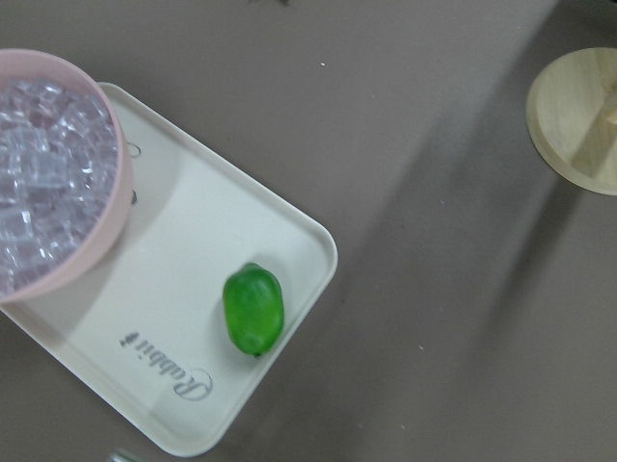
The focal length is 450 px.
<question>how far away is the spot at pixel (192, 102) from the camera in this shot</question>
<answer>Roughly 0.444 meters.</answer>
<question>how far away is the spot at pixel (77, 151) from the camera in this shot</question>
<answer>Roughly 0.359 meters.</answer>
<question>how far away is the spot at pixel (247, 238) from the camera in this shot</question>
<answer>Roughly 0.404 meters.</answer>
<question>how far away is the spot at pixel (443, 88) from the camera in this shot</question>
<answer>Roughly 0.440 meters.</answer>
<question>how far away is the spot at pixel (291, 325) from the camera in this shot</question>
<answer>Roughly 0.382 meters.</answer>
